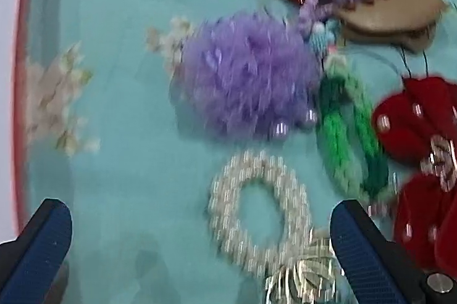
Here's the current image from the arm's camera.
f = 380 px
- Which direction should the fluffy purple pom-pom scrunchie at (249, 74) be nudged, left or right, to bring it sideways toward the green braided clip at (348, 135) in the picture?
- right
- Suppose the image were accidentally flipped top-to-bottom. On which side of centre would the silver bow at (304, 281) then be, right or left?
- right
